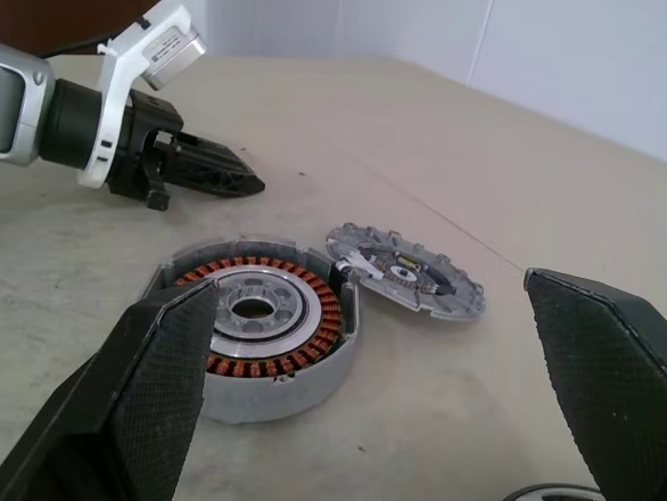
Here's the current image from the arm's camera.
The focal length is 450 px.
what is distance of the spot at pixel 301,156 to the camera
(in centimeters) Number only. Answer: 38.8
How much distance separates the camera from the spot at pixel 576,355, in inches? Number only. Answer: 3.1
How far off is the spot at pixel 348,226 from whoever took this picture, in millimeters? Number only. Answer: 262
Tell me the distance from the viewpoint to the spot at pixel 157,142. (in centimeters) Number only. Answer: 27.3
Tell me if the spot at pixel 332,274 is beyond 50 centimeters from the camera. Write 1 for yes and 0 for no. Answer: 0
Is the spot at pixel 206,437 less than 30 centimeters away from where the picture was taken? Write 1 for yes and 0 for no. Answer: 1
